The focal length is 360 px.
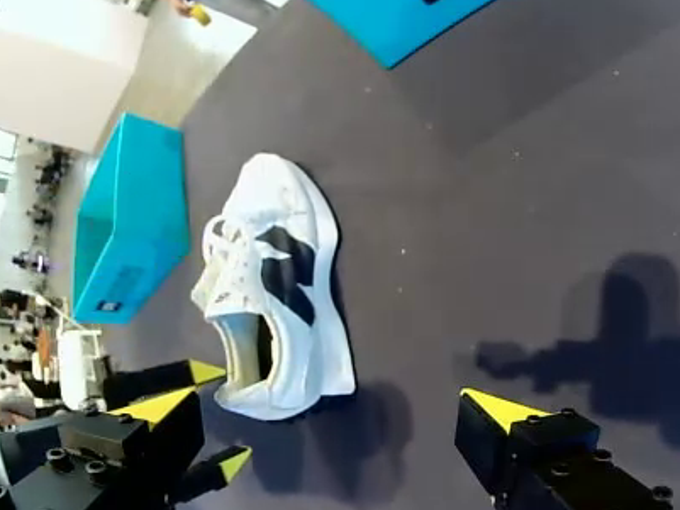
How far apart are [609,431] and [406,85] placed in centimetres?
36.8

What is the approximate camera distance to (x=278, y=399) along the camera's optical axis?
273 mm

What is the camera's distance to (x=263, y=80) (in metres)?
0.513

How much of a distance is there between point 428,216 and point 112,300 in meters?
0.631

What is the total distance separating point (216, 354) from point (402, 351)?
0.963ft

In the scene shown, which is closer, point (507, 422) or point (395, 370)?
point (507, 422)

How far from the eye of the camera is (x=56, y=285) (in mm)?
4884

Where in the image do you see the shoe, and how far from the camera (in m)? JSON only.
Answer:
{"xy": [278, 287], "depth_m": 0.306}

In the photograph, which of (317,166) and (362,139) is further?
(317,166)

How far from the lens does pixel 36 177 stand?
5.537m

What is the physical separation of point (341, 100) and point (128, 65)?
567.3 cm

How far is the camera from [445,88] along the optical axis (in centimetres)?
31.4

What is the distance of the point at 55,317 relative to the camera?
13.916 feet

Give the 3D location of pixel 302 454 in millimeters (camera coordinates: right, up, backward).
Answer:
(-40, -222, -351)

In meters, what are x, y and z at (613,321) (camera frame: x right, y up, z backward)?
(0.197, -0.046, -0.199)

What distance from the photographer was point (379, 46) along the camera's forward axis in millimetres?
327

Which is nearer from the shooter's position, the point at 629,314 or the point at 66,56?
the point at 629,314

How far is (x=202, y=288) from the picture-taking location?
1.025ft
